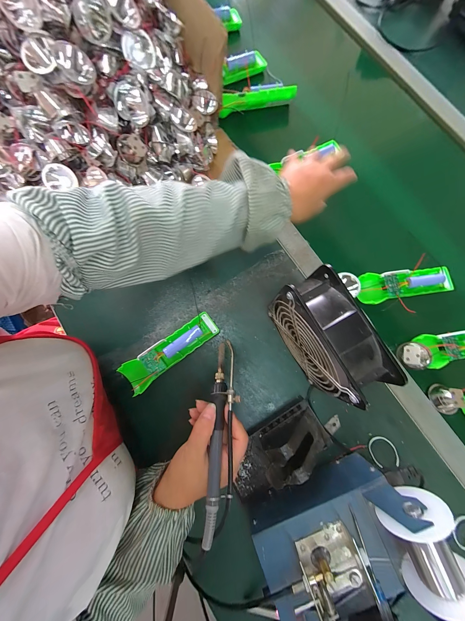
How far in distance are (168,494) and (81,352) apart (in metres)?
0.189

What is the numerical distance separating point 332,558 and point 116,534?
0.241 metres

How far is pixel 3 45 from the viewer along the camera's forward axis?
28.3cm

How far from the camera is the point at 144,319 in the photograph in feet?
1.213

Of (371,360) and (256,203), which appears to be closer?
(371,360)

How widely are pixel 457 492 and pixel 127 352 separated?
55.3cm

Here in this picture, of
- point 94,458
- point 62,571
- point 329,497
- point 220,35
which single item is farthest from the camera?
point 220,35

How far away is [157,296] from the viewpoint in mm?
376

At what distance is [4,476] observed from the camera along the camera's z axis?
158 millimetres

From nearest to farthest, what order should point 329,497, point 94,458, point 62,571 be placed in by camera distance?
point 62,571 → point 94,458 → point 329,497

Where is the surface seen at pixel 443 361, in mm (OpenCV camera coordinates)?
(333, 81, 342)

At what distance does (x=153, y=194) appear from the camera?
0.761 ft

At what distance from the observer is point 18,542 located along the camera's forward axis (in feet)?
0.503

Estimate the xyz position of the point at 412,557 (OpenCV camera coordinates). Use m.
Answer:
(0.191, 0.263, 0.231)

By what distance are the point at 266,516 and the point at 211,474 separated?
0.123 metres

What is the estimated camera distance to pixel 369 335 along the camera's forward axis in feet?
0.714

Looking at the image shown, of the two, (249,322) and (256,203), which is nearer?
(256,203)

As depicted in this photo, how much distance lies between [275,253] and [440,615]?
43.4 centimetres

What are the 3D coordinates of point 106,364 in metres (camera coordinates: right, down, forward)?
(-0.208, 0.089, 0.357)

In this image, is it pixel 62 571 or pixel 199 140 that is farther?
pixel 199 140

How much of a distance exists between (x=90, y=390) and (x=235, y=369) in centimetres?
20.3

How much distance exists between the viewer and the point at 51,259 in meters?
0.184

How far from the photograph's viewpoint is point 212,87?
0.391 m
